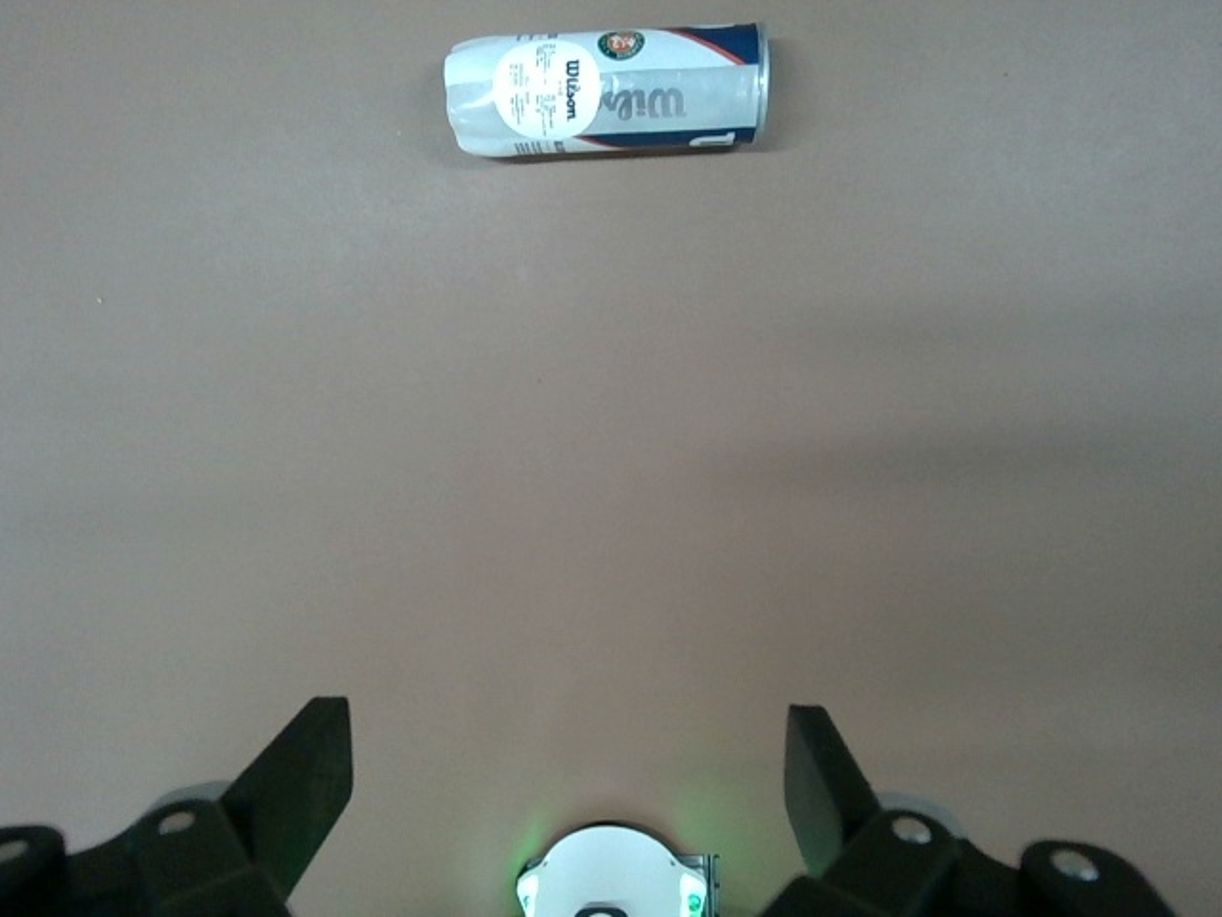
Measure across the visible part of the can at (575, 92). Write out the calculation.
Actual span ≈ 20.9 cm
Opposite edges: (448, 99), (768, 83)
Apparent span = √((768 - 448)² + (99 - 83)²) = 320 px
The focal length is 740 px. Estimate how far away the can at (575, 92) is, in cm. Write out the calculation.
Distance from the camera = focal length · actual span / apparent span = 740 · 20.9 / 320 = 48.3 cm
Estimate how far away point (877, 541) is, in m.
0.631
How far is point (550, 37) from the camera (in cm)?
48.1
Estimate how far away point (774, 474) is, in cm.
61.9
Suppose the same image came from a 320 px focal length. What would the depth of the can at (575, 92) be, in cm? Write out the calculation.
Distance from the camera = focal length · actual span / apparent span = 320 · 20.9 / 320 = 20.9 cm
